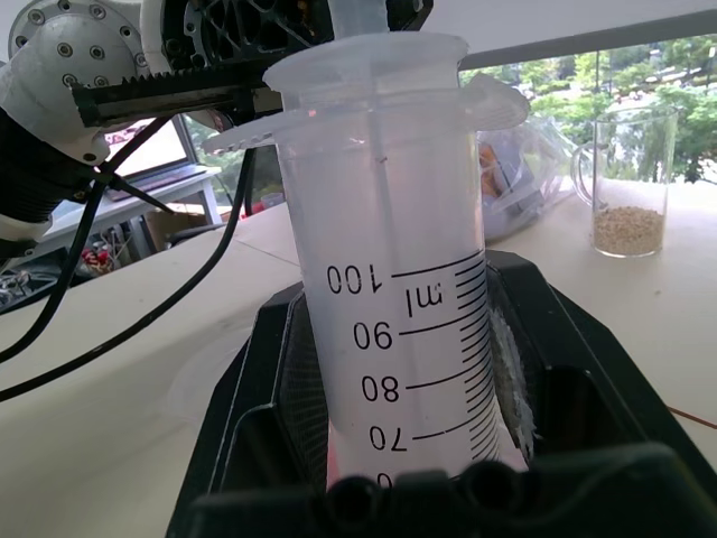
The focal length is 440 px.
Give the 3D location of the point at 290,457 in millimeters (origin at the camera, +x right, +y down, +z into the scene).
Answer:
(-9, 28, 64)

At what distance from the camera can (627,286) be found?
14.12 inches

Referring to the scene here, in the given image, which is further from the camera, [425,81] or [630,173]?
[630,173]

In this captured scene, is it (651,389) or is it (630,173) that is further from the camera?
(630,173)

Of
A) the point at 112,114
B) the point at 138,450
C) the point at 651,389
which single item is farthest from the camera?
the point at 138,450

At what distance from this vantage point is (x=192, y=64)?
4.97 inches

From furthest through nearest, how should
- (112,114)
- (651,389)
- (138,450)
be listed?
(138,450), (112,114), (651,389)

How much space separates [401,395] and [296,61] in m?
0.059

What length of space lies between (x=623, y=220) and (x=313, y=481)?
40.1cm

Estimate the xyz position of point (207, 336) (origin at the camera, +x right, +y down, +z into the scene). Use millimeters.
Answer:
(-118, 56, 360)

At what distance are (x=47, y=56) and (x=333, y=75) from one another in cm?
16.5

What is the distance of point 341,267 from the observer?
7.4 centimetres

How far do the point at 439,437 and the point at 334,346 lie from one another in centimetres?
2.6

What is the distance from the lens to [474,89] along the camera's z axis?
7.1cm

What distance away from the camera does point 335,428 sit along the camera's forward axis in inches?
3.43

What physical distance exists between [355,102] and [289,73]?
0.045 feet

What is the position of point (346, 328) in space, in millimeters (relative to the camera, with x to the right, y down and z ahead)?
(-1, 10, 76)

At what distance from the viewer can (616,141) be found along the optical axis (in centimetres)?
35.9

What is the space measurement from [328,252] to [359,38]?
34 mm

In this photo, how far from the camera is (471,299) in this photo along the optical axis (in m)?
0.077

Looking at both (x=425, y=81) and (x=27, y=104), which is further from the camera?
(x=27, y=104)

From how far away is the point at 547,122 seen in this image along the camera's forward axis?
19.13 inches

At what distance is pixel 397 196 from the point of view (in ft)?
0.230
